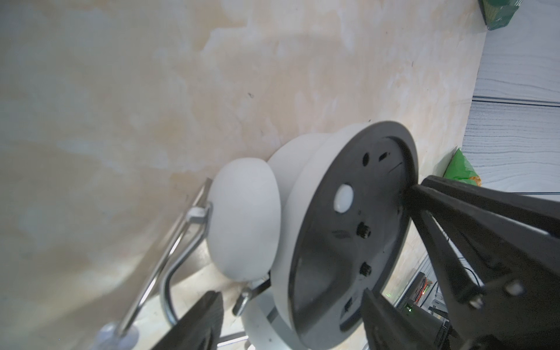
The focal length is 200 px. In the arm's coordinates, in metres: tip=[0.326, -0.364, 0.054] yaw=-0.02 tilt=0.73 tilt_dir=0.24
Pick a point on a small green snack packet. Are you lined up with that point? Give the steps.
Small green snack packet: at (459, 171)
Going straight down, the gripper lands at: (285, 294)
Error right in the image ≈ 0.392 m
Error up in the image ≈ -0.005 m (as if seen from straight overhead; perspective puts the point's pixel above the landing spot)
Image right, in the arm's axes = (cos(yaw), sin(yaw)) = (cos(-0.02), sin(-0.02)) = (1.000, -0.020)
Image up, in the arm's axes = (-sin(yaw), cos(yaw)) = (0.020, 1.000)
Move = error right × image right + error up × image up = 0.392 × (1.000, -0.020) + (-0.005) × (0.020, 1.000) = (0.392, -0.013) m
Goal = tip + move = (0.326, -0.364) + (0.392, -0.013) = (0.718, -0.377) m
Length of the move = √(0.392² + (-0.013)²) = 0.392 m
Lined up (within 0.02 m)? 0.392 ≥ 0.02, so no
